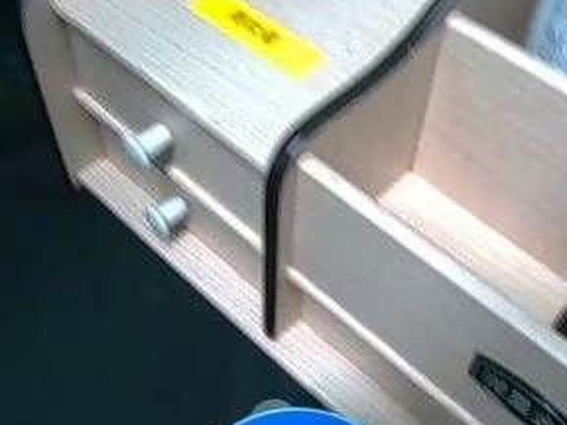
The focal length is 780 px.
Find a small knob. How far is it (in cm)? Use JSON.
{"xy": [146, 146], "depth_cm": 24.3}
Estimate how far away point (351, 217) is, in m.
0.20
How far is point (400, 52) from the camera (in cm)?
20.7
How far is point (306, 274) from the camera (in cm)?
23.1
